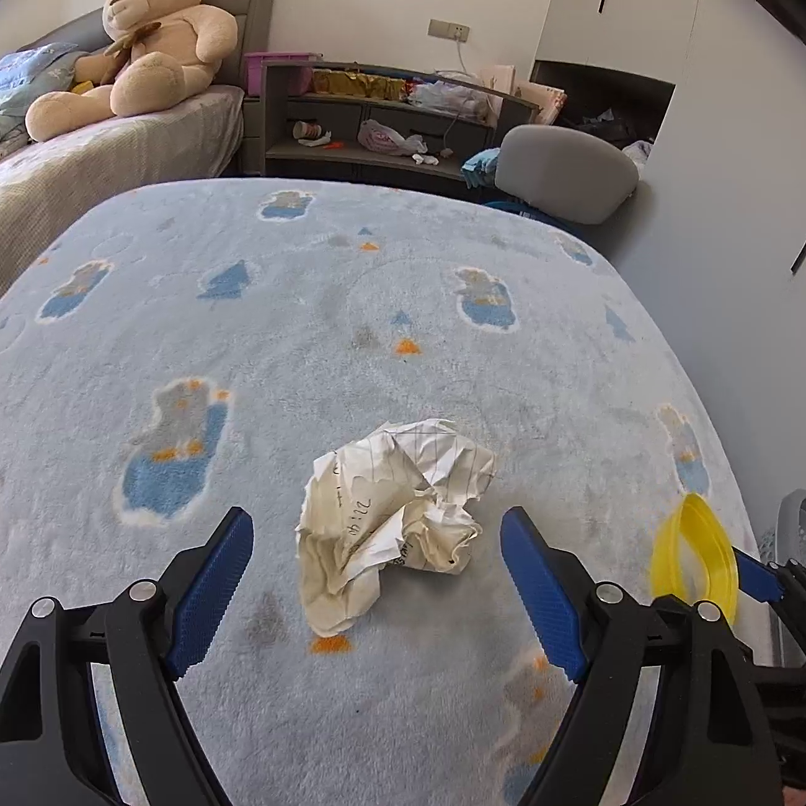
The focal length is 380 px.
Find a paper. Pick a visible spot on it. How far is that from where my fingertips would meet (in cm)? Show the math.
Where the fingertips would meet: at (375, 522), depth ≈ 13.1 cm
Paper: at (386, 499), depth ≈ 13.6 cm
Forward = object depth - fingertip depth = 13.6 - 13.1 = 0.5 cm
Right of the fingertips ≈ 0.4 cm
Down from the fingertips ≈ -0.7 cm
Distance = √(forward² + right² + down²) = √(0.5² + 0.4² + (-0.7)²) = 0.9 cm
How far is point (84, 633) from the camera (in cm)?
5.7
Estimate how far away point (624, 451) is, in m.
0.214
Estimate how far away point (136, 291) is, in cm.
23.7
